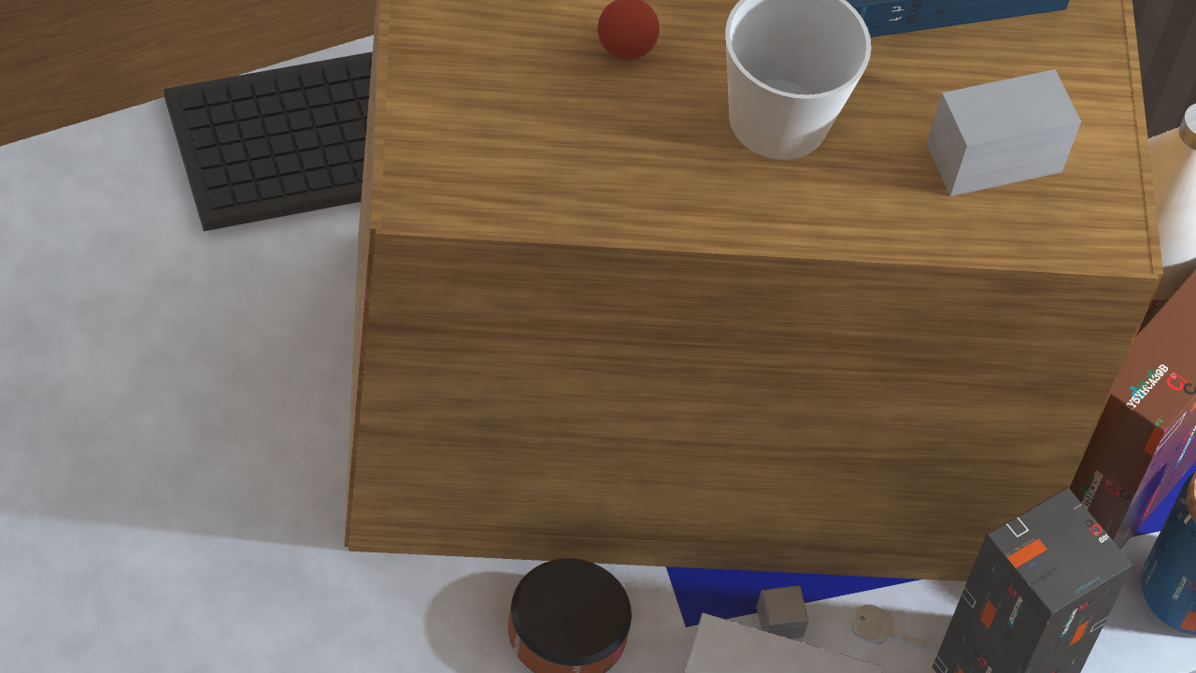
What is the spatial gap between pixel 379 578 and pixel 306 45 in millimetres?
1210

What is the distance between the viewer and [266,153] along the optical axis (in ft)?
8.33

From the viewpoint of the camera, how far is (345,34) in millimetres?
3485

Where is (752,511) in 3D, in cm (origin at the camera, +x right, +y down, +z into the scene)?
(10.8, 12.3, 233.2)

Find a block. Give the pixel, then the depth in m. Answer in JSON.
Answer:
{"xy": [783, 611], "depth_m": 2.355}

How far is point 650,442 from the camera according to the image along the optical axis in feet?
7.39

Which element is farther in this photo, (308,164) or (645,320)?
(308,164)

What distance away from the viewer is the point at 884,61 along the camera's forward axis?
2.16 metres

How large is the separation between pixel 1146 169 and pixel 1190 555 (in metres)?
0.34

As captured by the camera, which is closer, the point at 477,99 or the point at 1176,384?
the point at 477,99

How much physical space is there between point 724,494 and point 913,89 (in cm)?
33.5

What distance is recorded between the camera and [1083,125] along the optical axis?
7.048ft

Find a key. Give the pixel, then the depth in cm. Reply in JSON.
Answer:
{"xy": [880, 627], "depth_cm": 238.5}

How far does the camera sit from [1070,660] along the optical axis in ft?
7.56

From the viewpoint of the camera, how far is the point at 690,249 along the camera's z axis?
2.06 m

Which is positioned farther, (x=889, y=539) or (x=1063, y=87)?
(x=889, y=539)

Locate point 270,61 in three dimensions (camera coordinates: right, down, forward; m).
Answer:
(-0.340, -0.286, 3.456)

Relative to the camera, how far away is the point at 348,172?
99.88 inches

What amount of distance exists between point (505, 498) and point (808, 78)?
0.39 meters
